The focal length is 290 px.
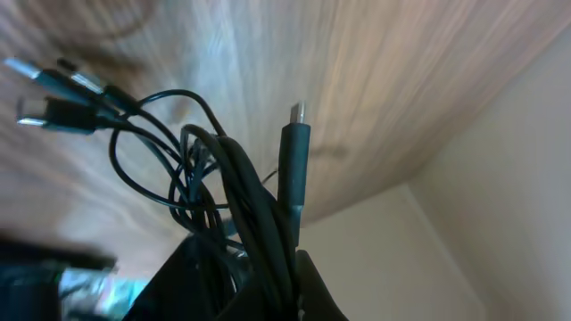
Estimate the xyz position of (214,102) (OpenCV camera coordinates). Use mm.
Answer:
(-60, -49, 242)

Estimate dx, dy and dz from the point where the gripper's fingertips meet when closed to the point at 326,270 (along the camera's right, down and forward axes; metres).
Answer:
(0.116, 0.280, 0.734)

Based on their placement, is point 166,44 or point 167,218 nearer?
point 166,44

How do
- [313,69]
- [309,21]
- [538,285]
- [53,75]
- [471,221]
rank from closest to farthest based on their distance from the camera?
[53,75] → [309,21] → [313,69] → [538,285] → [471,221]

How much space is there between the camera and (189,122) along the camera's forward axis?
9.87 inches

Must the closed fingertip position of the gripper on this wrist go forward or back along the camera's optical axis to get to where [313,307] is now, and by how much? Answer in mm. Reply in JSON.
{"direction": "back", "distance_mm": 36}

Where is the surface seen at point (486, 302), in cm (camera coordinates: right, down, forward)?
(54.9, 38.7, 78.4)

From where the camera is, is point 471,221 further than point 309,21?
Yes

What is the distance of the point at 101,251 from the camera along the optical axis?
413mm

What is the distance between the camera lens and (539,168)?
51.4cm

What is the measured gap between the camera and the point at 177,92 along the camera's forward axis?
8.34 inches

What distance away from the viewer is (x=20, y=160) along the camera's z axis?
0.687ft

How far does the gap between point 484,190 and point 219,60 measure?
680 millimetres

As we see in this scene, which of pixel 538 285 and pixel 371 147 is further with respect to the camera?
pixel 538 285

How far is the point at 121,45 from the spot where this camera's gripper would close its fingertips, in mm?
157

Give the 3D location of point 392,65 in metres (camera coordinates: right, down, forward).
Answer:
(0.111, -0.101, 0.302)

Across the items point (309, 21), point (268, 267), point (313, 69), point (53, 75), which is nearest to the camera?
point (268, 267)

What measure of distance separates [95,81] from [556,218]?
0.71 meters

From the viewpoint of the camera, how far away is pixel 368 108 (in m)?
0.36

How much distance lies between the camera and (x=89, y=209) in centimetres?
30.5

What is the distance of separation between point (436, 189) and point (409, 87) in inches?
21.49

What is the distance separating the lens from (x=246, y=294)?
6.3 centimetres

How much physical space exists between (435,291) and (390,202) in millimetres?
273

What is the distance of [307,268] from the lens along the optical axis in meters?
0.08

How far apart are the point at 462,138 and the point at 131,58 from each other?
0.69 meters

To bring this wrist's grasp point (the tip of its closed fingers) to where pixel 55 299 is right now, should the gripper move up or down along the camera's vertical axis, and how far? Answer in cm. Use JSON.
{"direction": "down", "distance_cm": 12.3}

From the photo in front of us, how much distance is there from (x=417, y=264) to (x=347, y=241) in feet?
0.69
